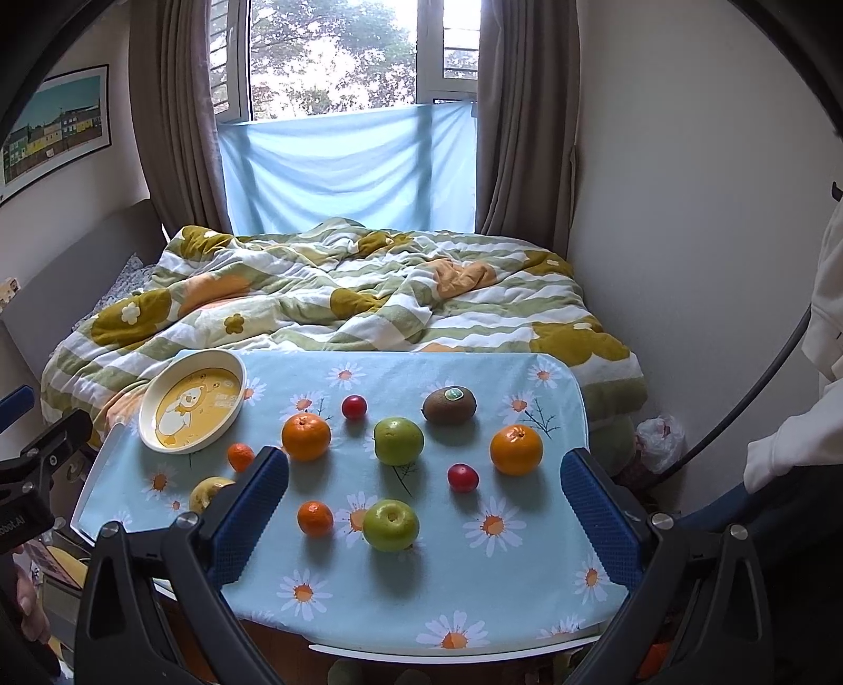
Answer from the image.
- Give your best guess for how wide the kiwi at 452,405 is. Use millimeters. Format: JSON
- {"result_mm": 46}
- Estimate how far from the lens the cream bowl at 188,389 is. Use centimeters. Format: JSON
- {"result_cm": 42.1}
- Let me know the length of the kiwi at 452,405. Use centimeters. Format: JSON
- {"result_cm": 6.5}
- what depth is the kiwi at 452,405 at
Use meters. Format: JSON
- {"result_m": 0.378}
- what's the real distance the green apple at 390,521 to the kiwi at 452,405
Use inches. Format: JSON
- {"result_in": 6.3}
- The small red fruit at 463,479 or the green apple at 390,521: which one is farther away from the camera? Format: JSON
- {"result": "small red fruit"}
